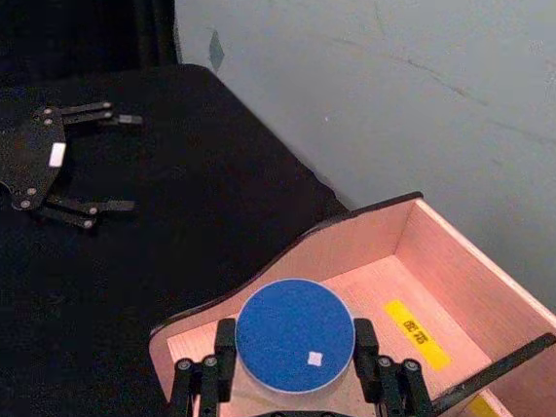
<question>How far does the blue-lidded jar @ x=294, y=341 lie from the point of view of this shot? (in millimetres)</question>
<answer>roughly 148 millimeters</answer>
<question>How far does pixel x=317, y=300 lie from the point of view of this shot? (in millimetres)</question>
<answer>roughly 157 millimeters</answer>
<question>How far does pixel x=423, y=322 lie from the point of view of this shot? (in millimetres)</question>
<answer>roughly 246 millimeters</answer>
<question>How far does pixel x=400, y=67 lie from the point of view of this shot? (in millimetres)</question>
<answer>roughly 336 millimeters</answer>
